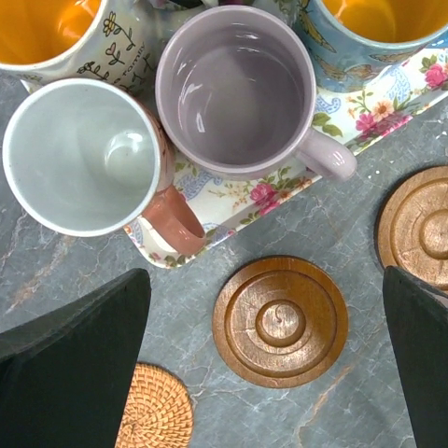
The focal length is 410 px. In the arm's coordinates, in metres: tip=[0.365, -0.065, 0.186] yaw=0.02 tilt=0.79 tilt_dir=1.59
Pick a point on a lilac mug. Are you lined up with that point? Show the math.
Lilac mug: at (234, 75)
Going straight down, the gripper lands at: (267, 228)
Offset right in the picture ~ -0.022 m
Offset up in the picture ~ 0.115 m
Picture right, in the arm's axes = (cos(yaw), sin(yaw)) = (cos(0.02), sin(0.02)) = (1.000, 0.020)
Picture up, in the arm's axes = (-sin(yaw), cos(yaw)) = (-0.020, 1.000)
Move = offset right * picture right + offset up * picture up = -0.022 * (1.000, 0.020) + 0.115 * (-0.020, 1.000) = (-0.024, 0.115) m
Goal = tip + move = (0.365, -0.065) + (-0.024, 0.115) = (0.341, 0.050) m
Distance to move = sqrt((-0.024)**2 + 0.115**2) = 0.117 m
Lined up (within 0.02 m)? 0.117 >= 0.02, so no
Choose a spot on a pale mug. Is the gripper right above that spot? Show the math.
Pale mug: at (89, 158)
Going straight down, the gripper lands at: (267, 228)
Offset right in the picture ~ -0.123 m
Offset up in the picture ~ 0.054 m
Picture right, in the arm's axes = (cos(yaw), sin(yaw)) = (cos(0.02), sin(0.02)) = (1.000, 0.020)
Picture up, in the arm's axes = (-sin(yaw), cos(yaw)) = (-0.020, 1.000)
Move = offset right * picture right + offset up * picture up = -0.123 * (1.000, 0.020) + 0.054 * (-0.020, 1.000) = (-0.124, 0.052) m
Goal = tip + move = (0.365, -0.065) + (-0.124, 0.052) = (0.241, -0.013) m
Distance to move = sqrt((-0.124)**2 + 0.052**2) = 0.134 m
Lined up (within 0.02 m)? 0.134 >= 0.02, so no
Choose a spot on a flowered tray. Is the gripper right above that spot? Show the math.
Flowered tray: at (357, 116)
Going straight down, the gripper lands at: (267, 228)
Offset right in the picture ~ 0.071 m
Offset up in the picture ~ 0.087 m
Picture right, in the arm's axes = (cos(yaw), sin(yaw)) = (cos(0.02), sin(0.02)) = (1.000, 0.020)
Picture up, in the arm's axes = (-sin(yaw), cos(yaw)) = (-0.020, 1.000)
Move = offset right * picture right + offset up * picture up = 0.071 * (1.000, 0.020) + 0.087 * (-0.020, 1.000) = (0.069, 0.088) m
Goal = tip + move = (0.365, -0.065) + (0.069, 0.088) = (0.434, 0.023) m
Distance to move = sqrt(0.069**2 + 0.088**2) = 0.112 m
Lined up (within 0.02 m)? 0.112 >= 0.02, so no
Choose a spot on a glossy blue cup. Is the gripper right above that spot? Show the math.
Glossy blue cup: at (349, 58)
Going straight down, the gripper lands at: (267, 228)
Offset right in the picture ~ 0.046 m
Offset up in the picture ~ 0.101 m
Picture right, in the arm's axes = (cos(yaw), sin(yaw)) = (cos(0.02), sin(0.02)) = (1.000, 0.020)
Picture up, in the arm's axes = (-sin(yaw), cos(yaw)) = (-0.020, 1.000)
Move = offset right * picture right + offset up * picture up = 0.046 * (1.000, 0.020) + 0.101 * (-0.020, 1.000) = (0.044, 0.102) m
Goal = tip + move = (0.365, -0.065) + (0.044, 0.102) = (0.409, 0.037) m
Distance to move = sqrt(0.044**2 + 0.102**2) = 0.111 m
Lined up (within 0.02 m)? 0.111 >= 0.02, so no
